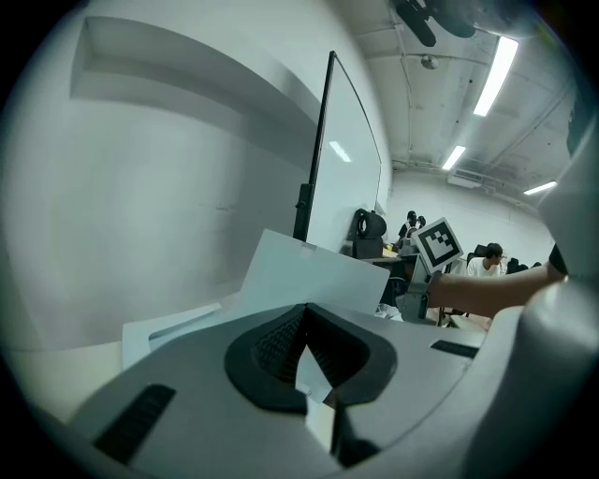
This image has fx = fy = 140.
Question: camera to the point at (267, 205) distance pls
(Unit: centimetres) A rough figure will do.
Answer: 65

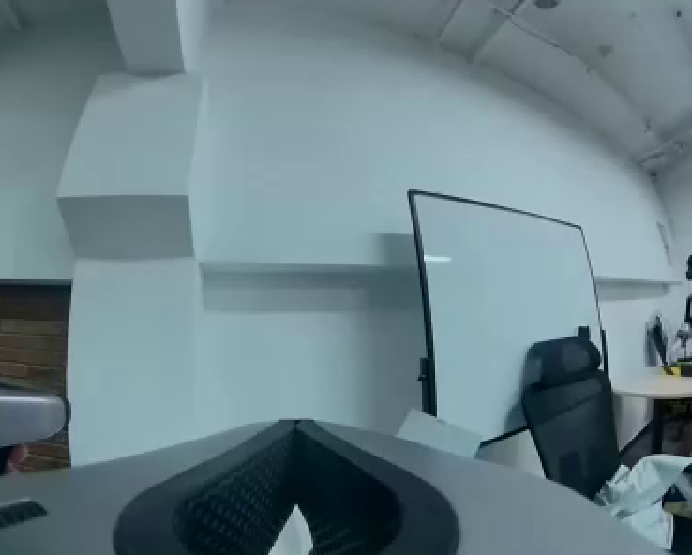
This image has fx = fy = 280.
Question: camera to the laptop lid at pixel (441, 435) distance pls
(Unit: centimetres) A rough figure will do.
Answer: 71

